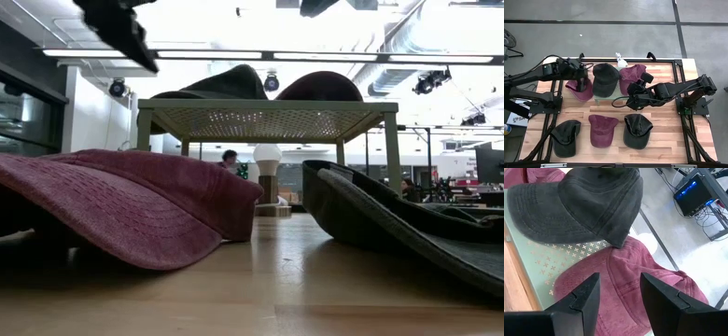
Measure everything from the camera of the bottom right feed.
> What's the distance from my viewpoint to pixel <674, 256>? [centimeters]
199.2
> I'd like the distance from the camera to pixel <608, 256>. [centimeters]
23.1
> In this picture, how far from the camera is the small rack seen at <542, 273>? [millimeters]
210
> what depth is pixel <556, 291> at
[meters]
0.190
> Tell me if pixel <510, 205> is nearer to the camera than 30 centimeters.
yes
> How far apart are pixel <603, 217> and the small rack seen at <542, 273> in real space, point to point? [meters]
0.121
